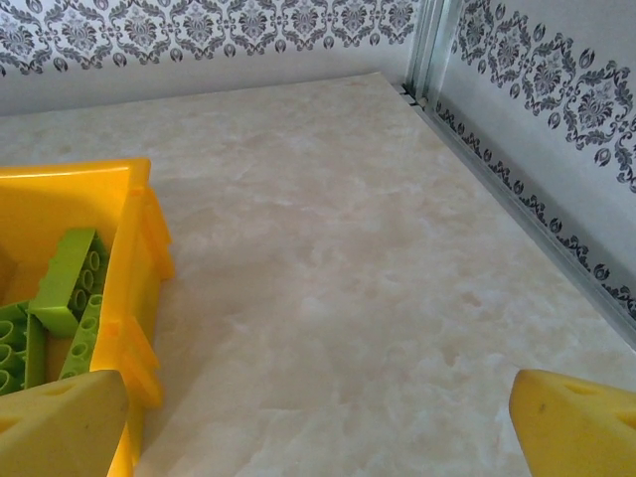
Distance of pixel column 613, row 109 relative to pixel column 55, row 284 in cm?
41.0
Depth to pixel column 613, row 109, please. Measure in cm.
29.9
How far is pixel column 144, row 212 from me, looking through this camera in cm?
21.7
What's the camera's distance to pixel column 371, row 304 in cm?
26.6
